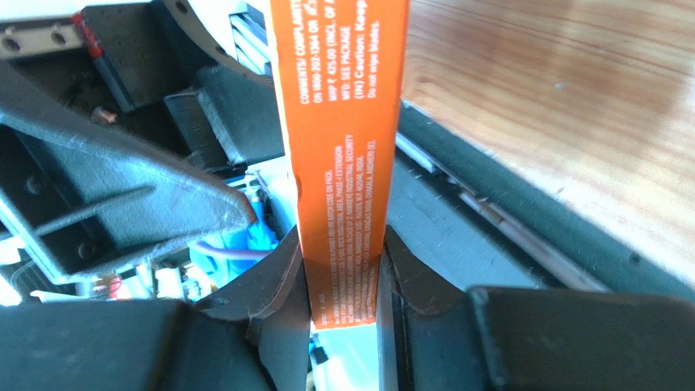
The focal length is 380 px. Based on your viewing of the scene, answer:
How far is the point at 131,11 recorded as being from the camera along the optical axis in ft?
0.641

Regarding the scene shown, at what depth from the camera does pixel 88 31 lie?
0.583 feet

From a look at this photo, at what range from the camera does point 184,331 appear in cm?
3.8

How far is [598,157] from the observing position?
0.117m

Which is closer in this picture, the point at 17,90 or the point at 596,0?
the point at 596,0

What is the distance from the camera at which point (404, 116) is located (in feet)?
0.816

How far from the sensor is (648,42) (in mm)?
96

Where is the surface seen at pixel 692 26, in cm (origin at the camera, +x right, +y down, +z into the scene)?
(8.0, -3.9, 8.7)

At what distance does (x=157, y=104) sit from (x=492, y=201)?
0.190 metres

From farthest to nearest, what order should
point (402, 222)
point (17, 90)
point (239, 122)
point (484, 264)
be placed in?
point (402, 222)
point (239, 122)
point (484, 264)
point (17, 90)

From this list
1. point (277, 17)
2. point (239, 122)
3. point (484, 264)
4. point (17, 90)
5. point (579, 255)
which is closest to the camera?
point (277, 17)

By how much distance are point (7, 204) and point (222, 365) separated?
13.3cm

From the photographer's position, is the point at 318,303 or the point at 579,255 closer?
the point at 318,303

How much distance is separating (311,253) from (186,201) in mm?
55

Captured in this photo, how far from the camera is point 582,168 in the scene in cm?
12.3

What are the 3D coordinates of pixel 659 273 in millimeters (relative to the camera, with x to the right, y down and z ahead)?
(104, 26, 126)

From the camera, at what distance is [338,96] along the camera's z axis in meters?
0.073

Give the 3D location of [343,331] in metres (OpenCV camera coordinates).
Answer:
(-0.006, 0.181, 0.501)

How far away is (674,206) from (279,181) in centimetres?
54.3

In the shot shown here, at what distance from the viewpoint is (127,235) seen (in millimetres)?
149

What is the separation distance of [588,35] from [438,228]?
0.125 metres

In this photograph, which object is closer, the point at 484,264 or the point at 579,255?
the point at 579,255

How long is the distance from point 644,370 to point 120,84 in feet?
0.731
